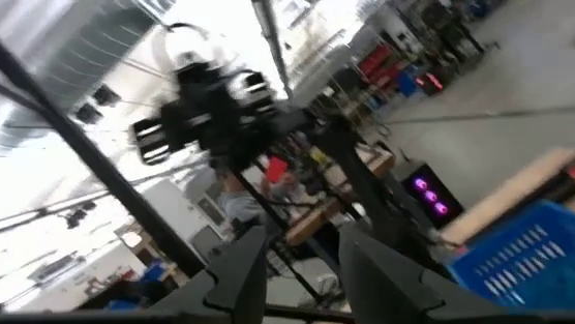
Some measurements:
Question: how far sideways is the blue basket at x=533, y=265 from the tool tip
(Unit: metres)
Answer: 0.244 metres to the right

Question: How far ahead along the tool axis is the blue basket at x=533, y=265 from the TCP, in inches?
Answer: 7.3 inches

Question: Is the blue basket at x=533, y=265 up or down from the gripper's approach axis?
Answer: down

